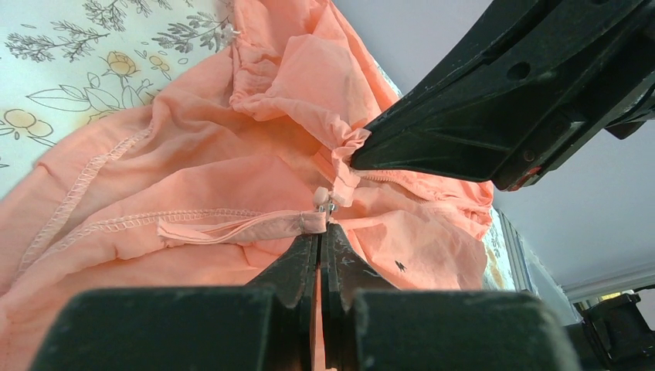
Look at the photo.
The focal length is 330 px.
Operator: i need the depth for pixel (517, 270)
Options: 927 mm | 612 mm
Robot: 612 mm
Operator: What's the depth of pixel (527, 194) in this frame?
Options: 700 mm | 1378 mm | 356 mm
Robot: 700 mm
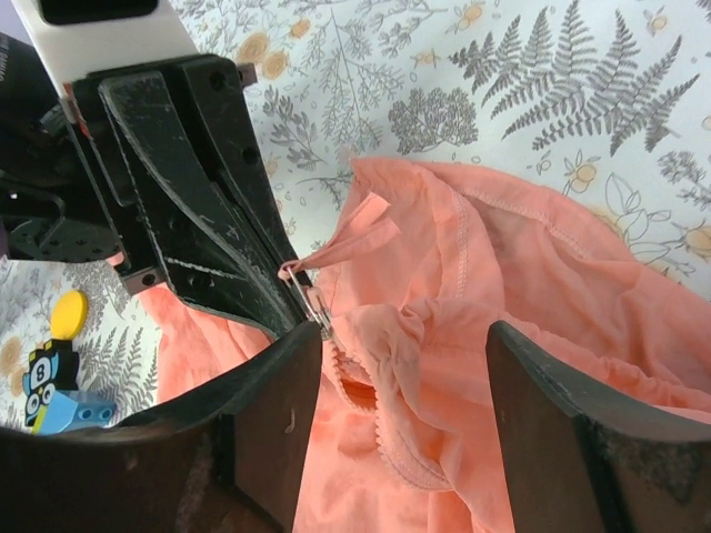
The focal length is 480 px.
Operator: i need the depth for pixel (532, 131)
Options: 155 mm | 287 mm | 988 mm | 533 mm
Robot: 287 mm
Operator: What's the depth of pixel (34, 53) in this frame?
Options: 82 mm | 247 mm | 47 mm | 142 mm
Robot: 247 mm
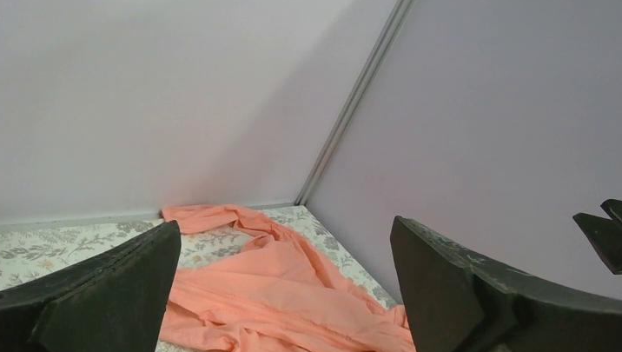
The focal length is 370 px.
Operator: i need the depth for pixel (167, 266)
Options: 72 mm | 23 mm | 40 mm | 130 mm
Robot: 130 mm
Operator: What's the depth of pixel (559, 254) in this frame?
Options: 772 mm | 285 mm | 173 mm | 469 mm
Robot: 772 mm
